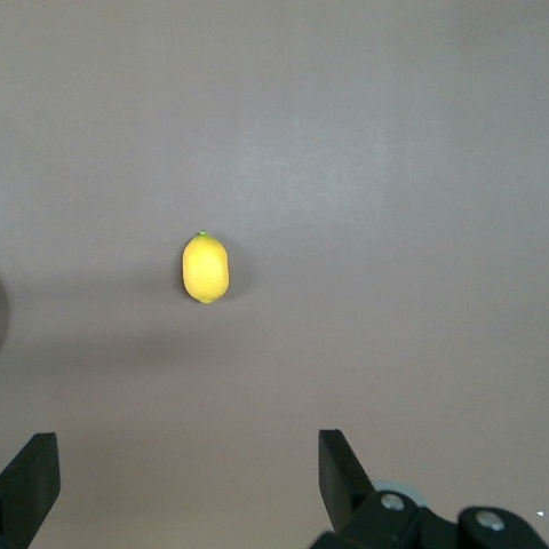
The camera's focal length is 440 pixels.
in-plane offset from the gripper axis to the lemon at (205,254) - 2 millimeters to the left and 42 millimeters up
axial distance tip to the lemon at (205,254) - 393 millimeters
